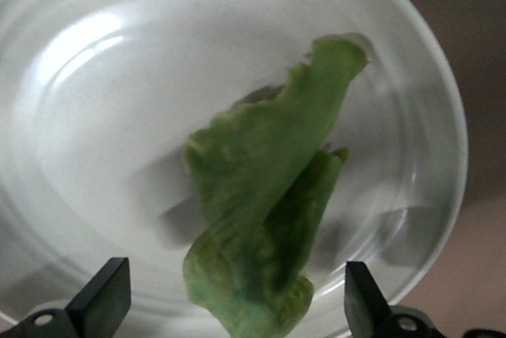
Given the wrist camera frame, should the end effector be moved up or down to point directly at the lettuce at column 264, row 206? up
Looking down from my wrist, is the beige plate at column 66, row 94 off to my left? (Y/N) Y
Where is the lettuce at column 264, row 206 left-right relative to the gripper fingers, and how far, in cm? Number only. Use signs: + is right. +1.1
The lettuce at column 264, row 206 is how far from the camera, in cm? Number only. 11.4
